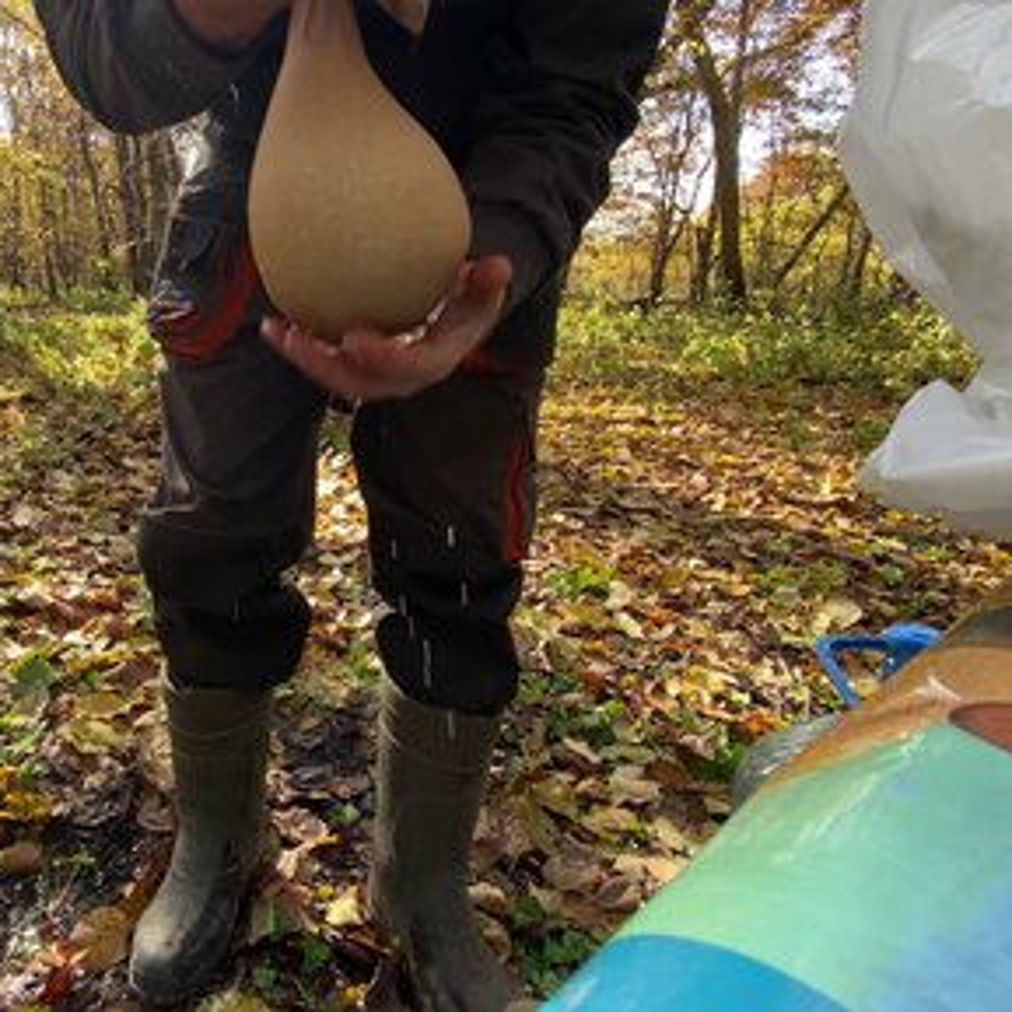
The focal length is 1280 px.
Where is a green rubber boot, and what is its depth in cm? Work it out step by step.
Location: (204, 842)
Endpoints: (173, 1003), (236, 695)
Apparent span = sqrt((236 - 173)^2 + (1003 - 695)^2) = 314 px
Physical span ≈ 37.7 cm
Depth = focal length * physical span / apparent span = 1280 * 37.7 / 314 = 153.7 cm
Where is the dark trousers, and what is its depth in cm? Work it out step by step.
Location: (271, 516)
Endpoints: (152, 502), (527, 544)
Apparent span = sqrt((527 - 152)^2 + (544 - 502)^2) = 377 px
Physical span ≈ 41.1 cm
Depth = focal length * physical span / apparent span = 1280 * 41.1 / 377 = 139.5 cm
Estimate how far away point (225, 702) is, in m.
1.506
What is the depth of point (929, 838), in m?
0.691
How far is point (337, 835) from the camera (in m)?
1.742
